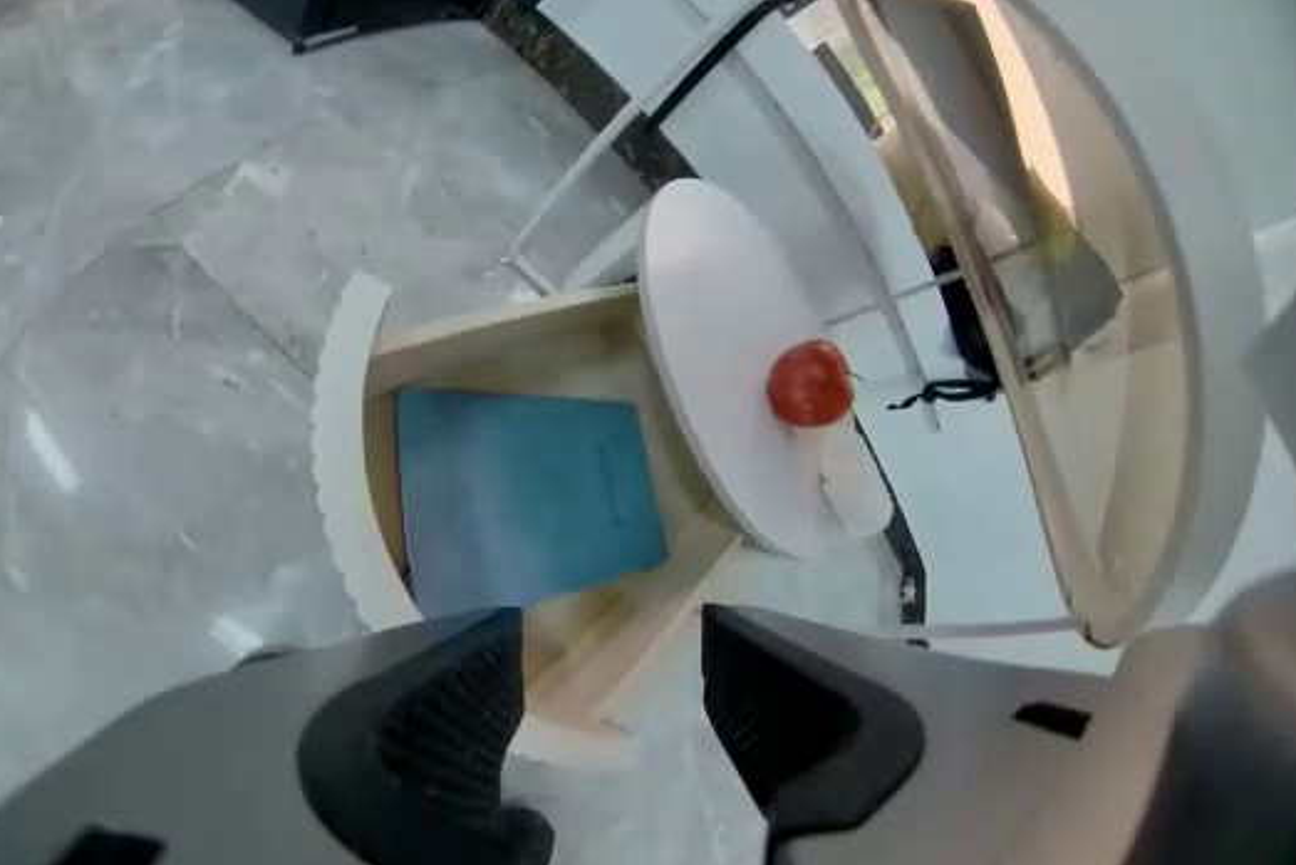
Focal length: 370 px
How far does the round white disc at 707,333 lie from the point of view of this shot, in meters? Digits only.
0.300
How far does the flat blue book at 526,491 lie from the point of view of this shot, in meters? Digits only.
0.283
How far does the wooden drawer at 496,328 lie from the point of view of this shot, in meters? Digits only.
0.227
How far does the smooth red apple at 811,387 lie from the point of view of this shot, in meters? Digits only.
0.308
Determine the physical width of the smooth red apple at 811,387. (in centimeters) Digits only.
7.5
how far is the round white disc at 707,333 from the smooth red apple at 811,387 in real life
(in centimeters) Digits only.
10.6
